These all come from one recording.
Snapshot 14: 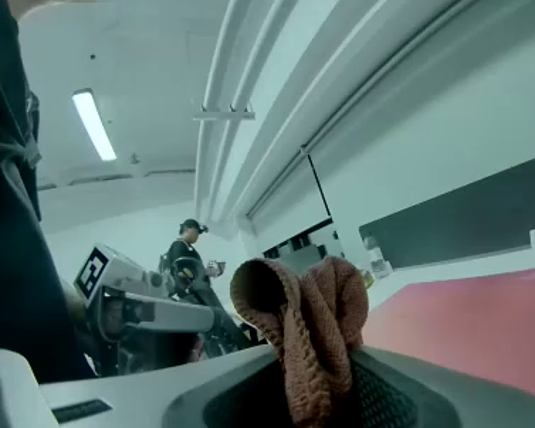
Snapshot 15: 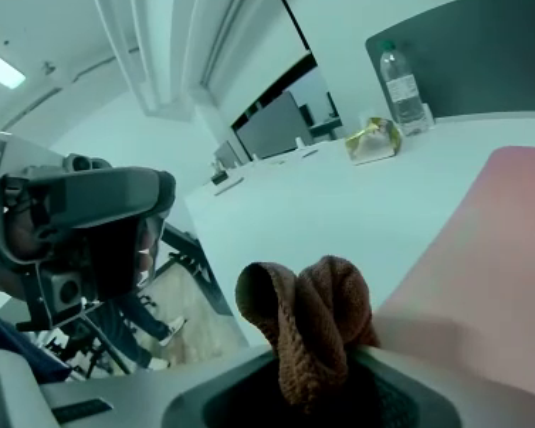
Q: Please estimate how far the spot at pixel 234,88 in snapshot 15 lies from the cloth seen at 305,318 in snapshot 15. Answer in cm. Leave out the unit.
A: 212.8
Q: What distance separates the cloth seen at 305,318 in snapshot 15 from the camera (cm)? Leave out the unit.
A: 8.6
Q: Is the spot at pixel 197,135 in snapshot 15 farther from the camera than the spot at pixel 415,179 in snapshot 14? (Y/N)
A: Y
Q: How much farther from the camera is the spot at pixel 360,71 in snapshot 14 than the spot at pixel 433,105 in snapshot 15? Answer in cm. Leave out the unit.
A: 62.7
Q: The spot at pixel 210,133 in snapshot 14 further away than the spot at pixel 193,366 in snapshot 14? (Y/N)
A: Y
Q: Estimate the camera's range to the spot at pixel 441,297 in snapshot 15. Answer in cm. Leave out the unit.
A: 10.8
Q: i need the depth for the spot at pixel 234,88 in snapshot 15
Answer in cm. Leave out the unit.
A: 183.6
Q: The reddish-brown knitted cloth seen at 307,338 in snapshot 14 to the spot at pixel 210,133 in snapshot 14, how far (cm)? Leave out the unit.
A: 179.4
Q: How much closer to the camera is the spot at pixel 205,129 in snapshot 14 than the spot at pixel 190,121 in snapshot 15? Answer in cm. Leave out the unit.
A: 131.9
